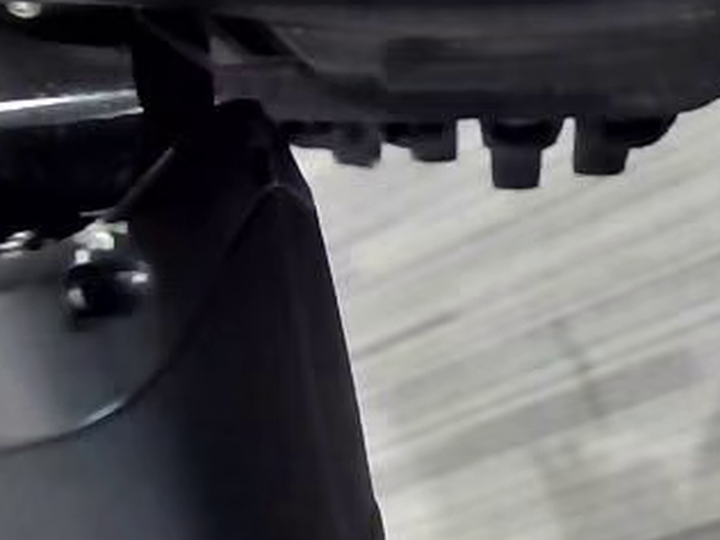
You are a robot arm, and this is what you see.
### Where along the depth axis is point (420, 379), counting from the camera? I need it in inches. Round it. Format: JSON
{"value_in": 26}

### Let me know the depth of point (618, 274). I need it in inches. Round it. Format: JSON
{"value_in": 23}

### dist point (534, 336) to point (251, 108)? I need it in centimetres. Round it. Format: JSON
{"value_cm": 58}

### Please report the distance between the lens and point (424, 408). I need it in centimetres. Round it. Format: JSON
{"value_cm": 68}

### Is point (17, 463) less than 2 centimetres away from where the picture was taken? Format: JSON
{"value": false}

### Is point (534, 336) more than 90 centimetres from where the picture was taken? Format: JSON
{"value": false}

